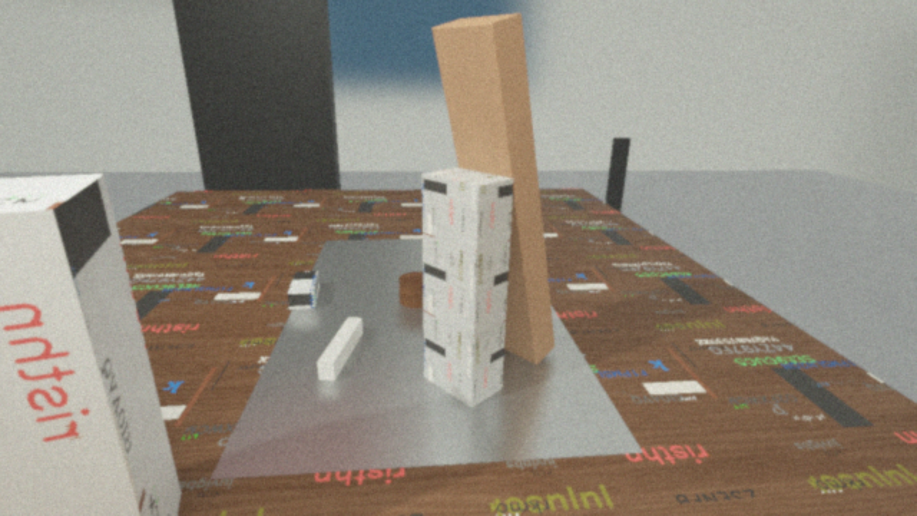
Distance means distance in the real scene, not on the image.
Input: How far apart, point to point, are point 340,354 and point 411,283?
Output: 121 mm
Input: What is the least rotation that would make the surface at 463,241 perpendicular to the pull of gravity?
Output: 90°
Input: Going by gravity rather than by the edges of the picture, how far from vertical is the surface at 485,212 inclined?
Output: 0°
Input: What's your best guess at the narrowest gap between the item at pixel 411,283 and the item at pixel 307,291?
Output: 82 mm
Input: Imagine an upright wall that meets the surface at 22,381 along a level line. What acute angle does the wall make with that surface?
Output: 0°
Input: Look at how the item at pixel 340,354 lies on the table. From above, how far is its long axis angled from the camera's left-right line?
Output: 84°
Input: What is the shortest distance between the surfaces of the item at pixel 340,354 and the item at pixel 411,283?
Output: 62 mm
